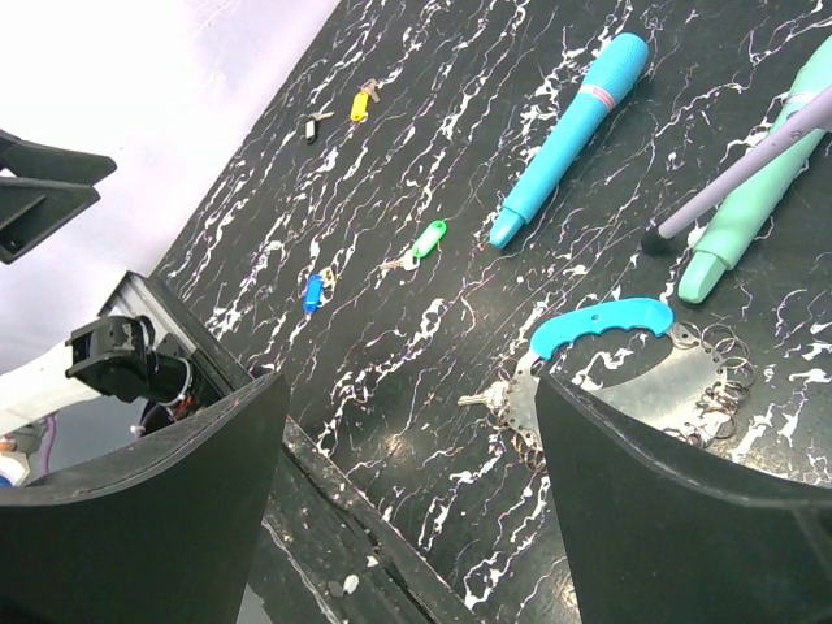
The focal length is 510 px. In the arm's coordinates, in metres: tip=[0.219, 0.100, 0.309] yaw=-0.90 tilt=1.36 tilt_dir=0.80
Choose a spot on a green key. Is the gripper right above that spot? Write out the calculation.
Green key: pixel (429, 239)
Spot straight below the gripper: (611, 497)
Offset right in the image ≈ -0.146 m
Offset up in the image ≈ 0.276 m
Image right, in the arm's axes = (cos(yaw), sin(yaw)) = (cos(-0.90), sin(-0.90)) = (0.622, -0.783)
Image up, in the arm's axes = (-sin(yaw), cos(yaw)) = (0.783, 0.622)
Move = offset right × image right + offset up × image up = -0.146 × (0.622, -0.783) + 0.276 × (0.783, 0.622) = (0.125, 0.286) m
New position = tip + move = (0.219, 0.100) + (0.125, 0.286) = (0.344, 0.386) m
Distance to move = √(0.125² + 0.286²) = 0.312 m
Lined up (within 0.02 m)? 0.312 ≥ 0.02, so no
